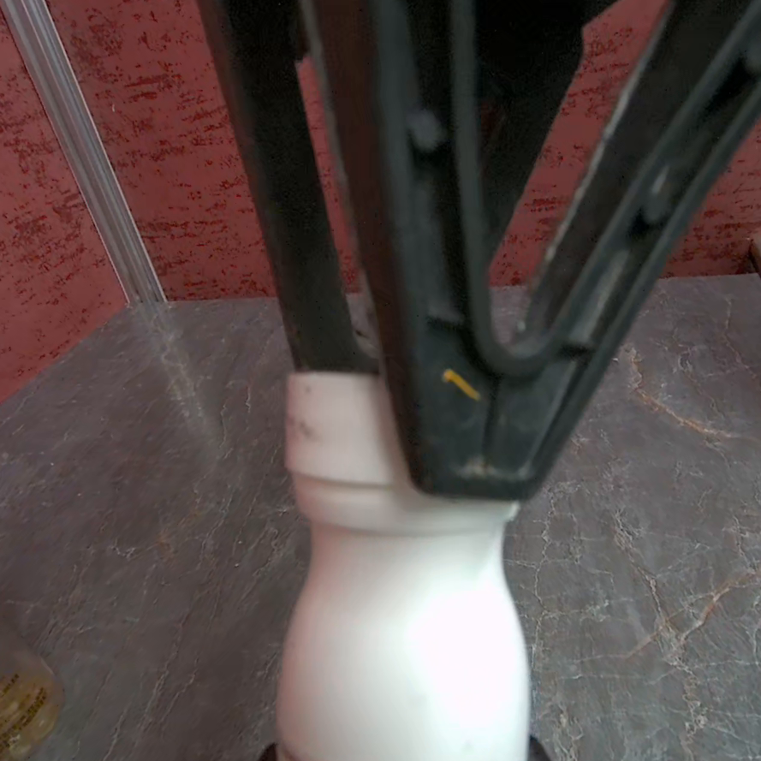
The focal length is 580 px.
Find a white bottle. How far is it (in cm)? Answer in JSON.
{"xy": [402, 705], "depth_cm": 6.6}
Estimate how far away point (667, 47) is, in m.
0.06
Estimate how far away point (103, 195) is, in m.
0.71
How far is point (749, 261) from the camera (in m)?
0.58
